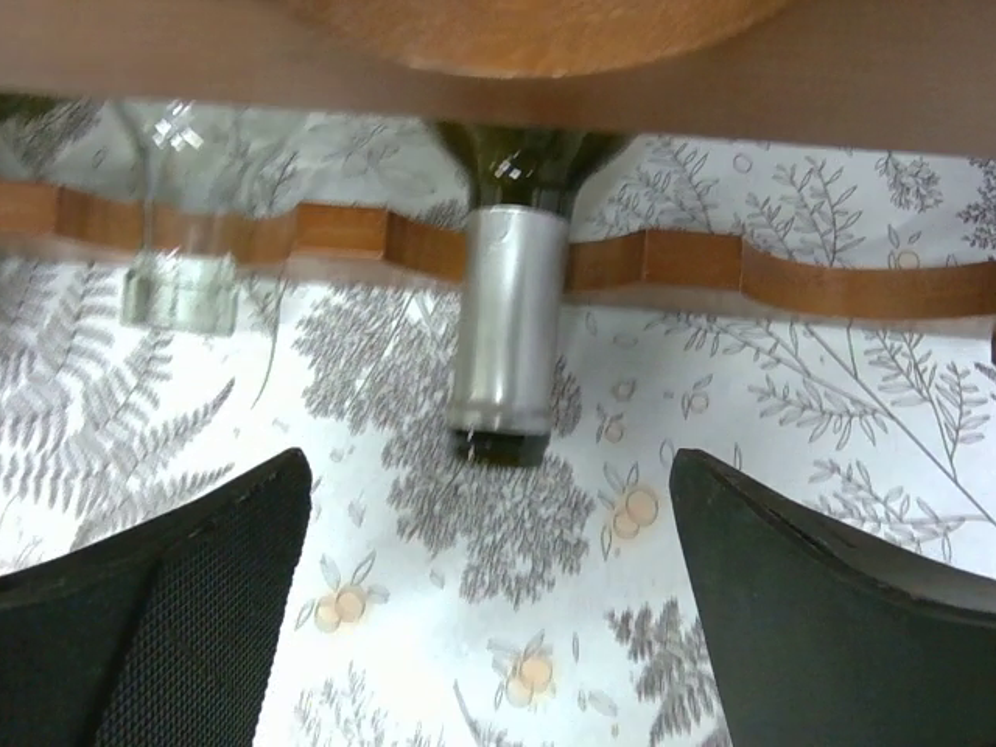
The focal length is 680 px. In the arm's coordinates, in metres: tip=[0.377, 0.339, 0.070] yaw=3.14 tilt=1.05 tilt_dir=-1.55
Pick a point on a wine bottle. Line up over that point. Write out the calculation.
Wine bottle: at (503, 333)
Going straight down, the gripper lands at: (499, 469)
Error right in the image ≈ 0.002 m
Error up in the image ≈ 0.035 m
Image right, in the arm's axes = (cos(yaw), sin(yaw)) = (cos(3.14), sin(3.14)) = (-1.000, 0.002)
Image up, in the arm's axes = (-sin(yaw), cos(yaw)) = (-0.002, -1.000)
Move = error right · image right + error up · image up = 0.002 · (-1.000, 0.002) + 0.035 · (-0.002, -1.000) = (-0.002, -0.035) m
Goal = tip + move = (0.377, 0.339) + (-0.002, -0.035) = (0.375, 0.304) m
Length of the move = √((-0.002)² + (-0.035)²) = 0.035 m
Lined up before the move (within 0.02 m)? 0.035 ≥ 0.02, so no
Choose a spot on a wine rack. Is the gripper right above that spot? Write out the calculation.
Wine rack: at (827, 290)
Going straight down, the gripper lands at: (499, 469)
Error right in the image ≈ 0.096 m
Error up in the image ≈ 0.052 m
Image right, in the arm's axes = (cos(yaw), sin(yaw)) = (cos(3.14), sin(3.14)) = (-1.000, 0.002)
Image up, in the arm's axes = (-sin(yaw), cos(yaw)) = (-0.002, -1.000)
Move = error right · image right + error up · image up = 0.096 · (-1.000, 0.002) + 0.052 · (-0.002, -1.000) = (-0.096, -0.052) m
Goal = tip + move = (0.377, 0.339) + (-0.096, -0.052) = (0.281, 0.287) m
Length of the move = √((-0.096)² + (-0.052)²) = 0.109 m
Lined up (within 0.02 m)? 0.109 ≥ 0.02, so no
